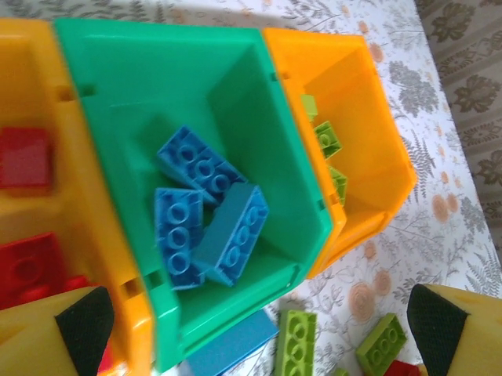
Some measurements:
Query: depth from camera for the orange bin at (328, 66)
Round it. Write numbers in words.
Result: Twenty-eight centimetres
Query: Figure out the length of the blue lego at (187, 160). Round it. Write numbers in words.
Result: Five centimetres
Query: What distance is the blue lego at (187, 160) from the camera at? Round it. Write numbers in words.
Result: Twenty-two centimetres
